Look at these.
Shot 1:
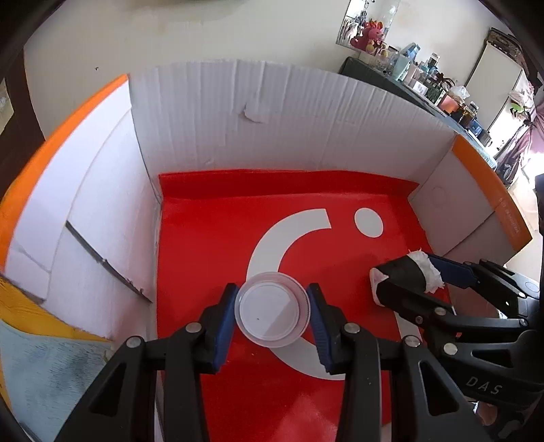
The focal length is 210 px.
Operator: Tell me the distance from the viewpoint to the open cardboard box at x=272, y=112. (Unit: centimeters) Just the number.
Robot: 11.2
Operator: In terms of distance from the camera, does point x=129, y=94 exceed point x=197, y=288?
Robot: No.
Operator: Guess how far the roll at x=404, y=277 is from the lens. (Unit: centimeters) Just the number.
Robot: 12.7
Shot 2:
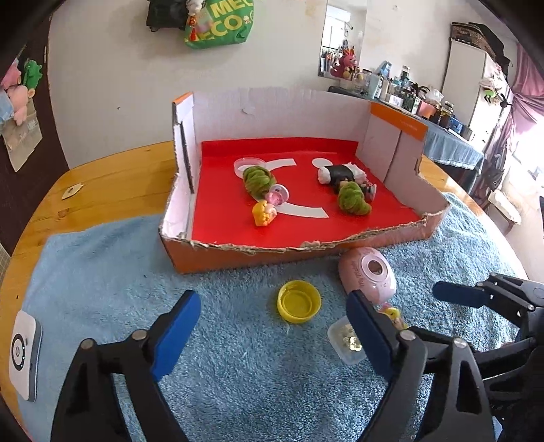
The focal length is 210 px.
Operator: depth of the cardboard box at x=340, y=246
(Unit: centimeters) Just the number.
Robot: 14.3
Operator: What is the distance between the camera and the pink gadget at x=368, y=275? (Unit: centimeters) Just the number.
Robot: 14.2
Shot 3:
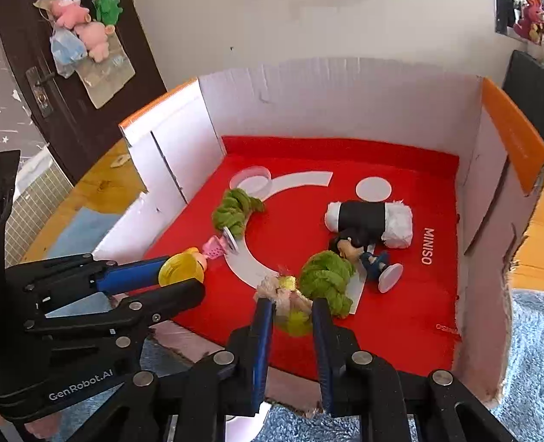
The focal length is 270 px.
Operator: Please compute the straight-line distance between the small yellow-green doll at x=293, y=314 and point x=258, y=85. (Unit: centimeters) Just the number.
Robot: 20.0
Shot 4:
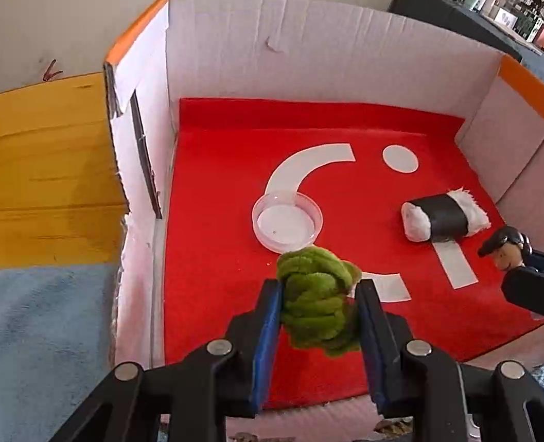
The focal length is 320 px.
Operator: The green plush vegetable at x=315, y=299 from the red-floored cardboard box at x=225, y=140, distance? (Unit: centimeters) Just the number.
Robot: 15.5
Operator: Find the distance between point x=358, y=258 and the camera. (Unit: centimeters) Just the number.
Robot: 17.7
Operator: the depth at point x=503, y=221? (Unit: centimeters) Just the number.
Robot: 20.7
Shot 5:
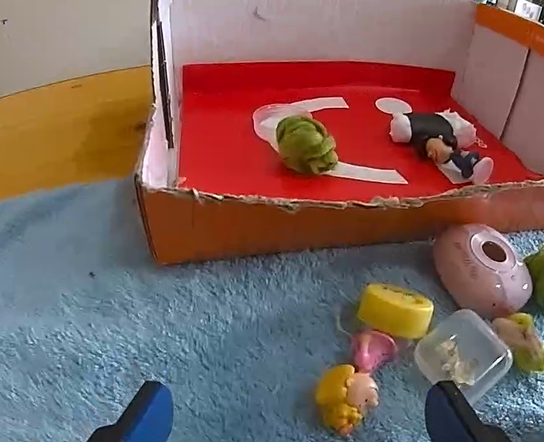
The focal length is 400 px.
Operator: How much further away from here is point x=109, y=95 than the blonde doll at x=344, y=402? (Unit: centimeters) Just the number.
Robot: 23.6
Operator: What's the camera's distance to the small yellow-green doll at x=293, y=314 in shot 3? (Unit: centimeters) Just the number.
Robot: 10.5
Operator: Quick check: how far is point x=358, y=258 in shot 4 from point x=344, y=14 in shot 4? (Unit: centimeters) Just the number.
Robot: 16.0
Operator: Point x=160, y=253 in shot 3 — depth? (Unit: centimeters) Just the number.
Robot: 21.3
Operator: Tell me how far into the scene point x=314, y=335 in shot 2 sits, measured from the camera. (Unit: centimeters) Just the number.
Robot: 12.9
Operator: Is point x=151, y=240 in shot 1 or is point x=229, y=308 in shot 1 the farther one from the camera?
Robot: point x=151, y=240 in shot 1
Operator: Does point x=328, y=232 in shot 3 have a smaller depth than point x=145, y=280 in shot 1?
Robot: No.
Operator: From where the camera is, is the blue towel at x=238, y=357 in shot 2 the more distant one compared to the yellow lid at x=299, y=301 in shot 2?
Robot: No.
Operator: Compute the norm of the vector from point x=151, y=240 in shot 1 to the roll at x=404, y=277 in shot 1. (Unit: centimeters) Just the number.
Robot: 17.9
